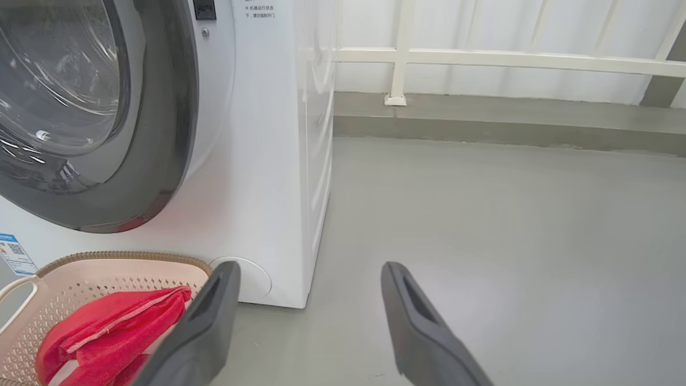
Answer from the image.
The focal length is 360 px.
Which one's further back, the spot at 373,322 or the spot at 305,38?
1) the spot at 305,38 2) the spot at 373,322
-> 2) the spot at 373,322
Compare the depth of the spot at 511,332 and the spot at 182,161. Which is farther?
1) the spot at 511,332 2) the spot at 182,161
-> 1) the spot at 511,332
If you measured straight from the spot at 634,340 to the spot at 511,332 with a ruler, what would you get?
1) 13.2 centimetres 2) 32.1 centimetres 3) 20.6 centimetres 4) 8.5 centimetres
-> 3) 20.6 centimetres
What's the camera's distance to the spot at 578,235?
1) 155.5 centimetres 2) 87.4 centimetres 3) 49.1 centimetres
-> 2) 87.4 centimetres
